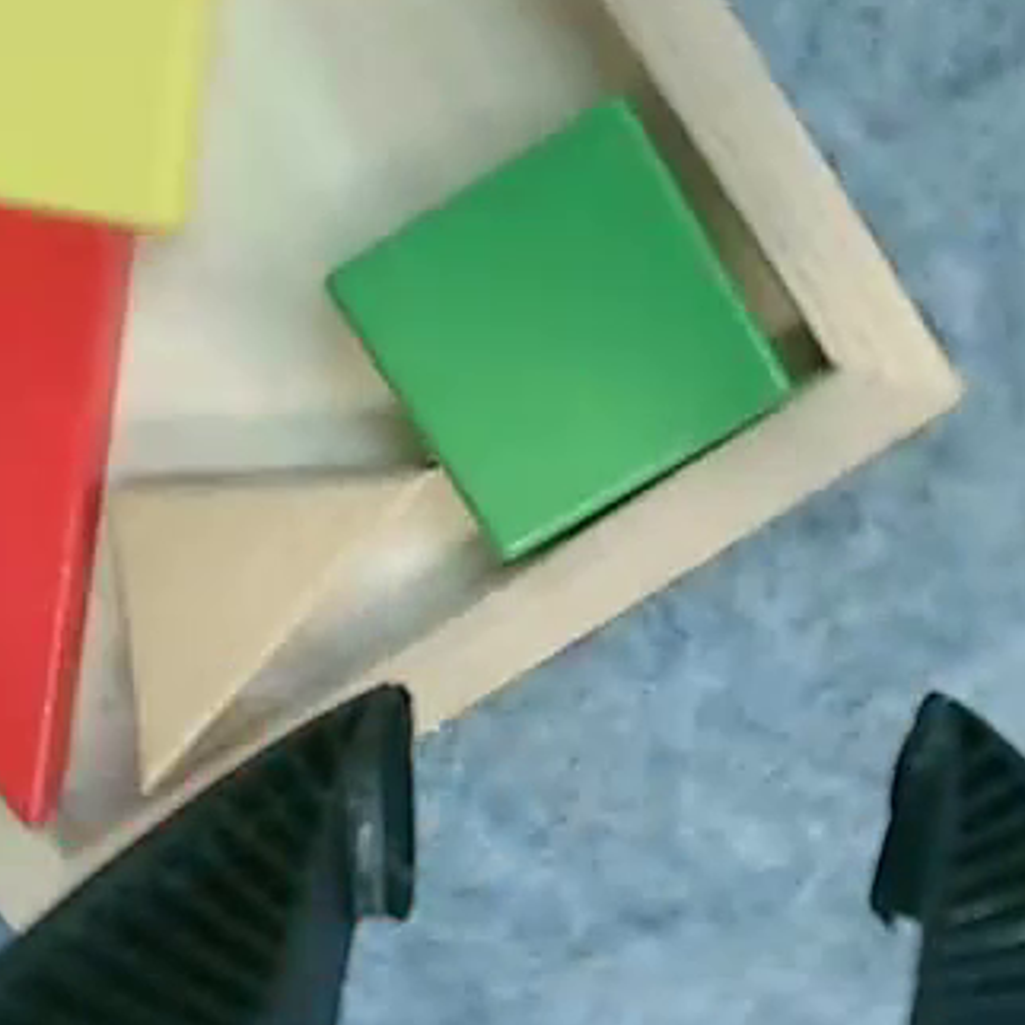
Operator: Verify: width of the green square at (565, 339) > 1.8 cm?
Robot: yes
